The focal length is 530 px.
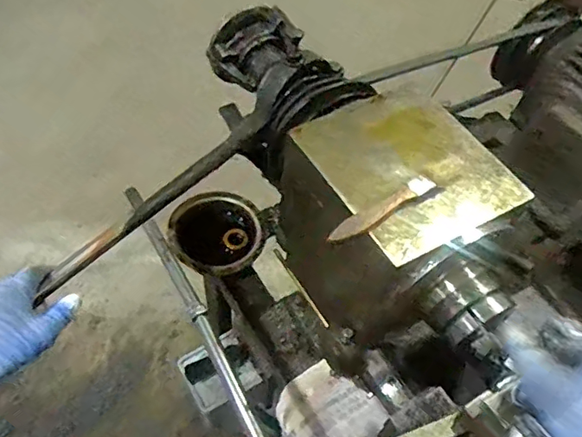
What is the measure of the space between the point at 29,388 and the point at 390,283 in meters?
1.227

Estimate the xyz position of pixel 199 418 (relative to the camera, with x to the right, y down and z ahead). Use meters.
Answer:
(-0.231, 0.502, 1.280)

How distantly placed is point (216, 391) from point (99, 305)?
0.925 meters

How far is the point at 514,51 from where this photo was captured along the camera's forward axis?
76.2cm

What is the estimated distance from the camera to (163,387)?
4.492 feet

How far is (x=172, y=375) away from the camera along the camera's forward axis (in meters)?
1.386

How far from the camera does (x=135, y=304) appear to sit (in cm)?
155.3

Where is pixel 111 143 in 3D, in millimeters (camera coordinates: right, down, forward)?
(-365, -151, 1065)

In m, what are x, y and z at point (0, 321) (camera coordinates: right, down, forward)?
(-0.246, 0.087, 0.429)

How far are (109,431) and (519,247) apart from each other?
1084 mm

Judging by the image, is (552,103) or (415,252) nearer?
(415,252)

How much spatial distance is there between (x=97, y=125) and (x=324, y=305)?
0.693 m

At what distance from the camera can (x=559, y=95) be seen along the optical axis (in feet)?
2.098

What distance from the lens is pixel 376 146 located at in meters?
0.504

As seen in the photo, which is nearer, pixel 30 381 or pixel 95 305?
pixel 30 381

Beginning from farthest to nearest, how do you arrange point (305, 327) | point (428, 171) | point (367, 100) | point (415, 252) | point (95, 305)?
point (95, 305) → point (305, 327) → point (367, 100) → point (428, 171) → point (415, 252)

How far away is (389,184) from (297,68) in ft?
0.701

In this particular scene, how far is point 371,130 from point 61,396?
3.944 ft

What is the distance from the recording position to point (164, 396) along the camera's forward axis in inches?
53.21

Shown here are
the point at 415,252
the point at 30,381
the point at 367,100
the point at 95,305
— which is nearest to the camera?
the point at 415,252

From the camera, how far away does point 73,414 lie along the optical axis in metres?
1.314

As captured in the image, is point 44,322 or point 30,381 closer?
point 44,322

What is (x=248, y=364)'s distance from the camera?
2.415ft
